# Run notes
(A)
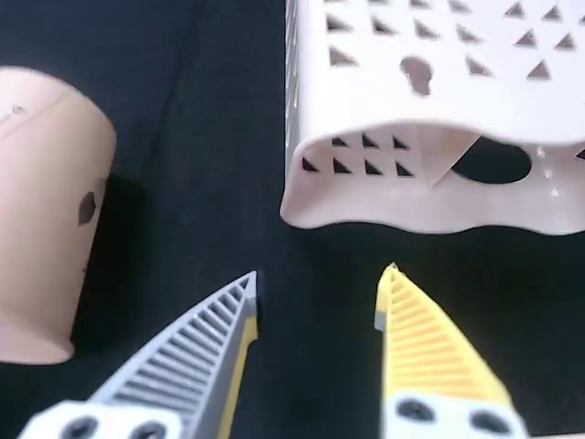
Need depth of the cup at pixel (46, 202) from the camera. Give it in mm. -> 124
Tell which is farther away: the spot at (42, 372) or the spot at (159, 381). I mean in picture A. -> spot at (42, 372)
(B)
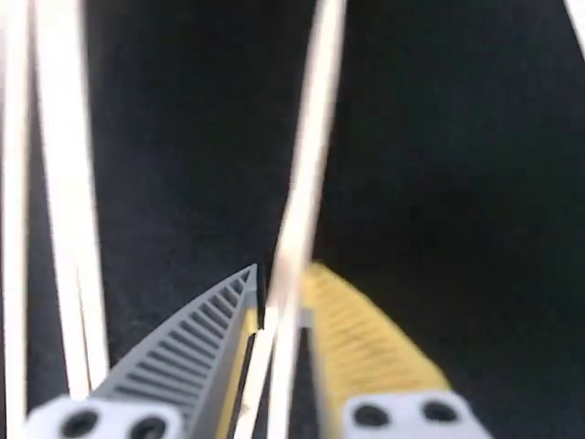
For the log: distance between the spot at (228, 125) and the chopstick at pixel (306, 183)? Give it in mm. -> 28
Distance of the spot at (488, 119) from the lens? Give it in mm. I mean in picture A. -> 127
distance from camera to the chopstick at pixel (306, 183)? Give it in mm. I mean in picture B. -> 121
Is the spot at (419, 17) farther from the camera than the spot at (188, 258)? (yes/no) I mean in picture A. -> No.
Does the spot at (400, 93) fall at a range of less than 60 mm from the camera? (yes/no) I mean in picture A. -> No.
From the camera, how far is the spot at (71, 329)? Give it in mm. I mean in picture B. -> 140
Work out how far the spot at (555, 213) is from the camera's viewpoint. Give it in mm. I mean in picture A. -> 198
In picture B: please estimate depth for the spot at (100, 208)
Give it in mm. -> 129
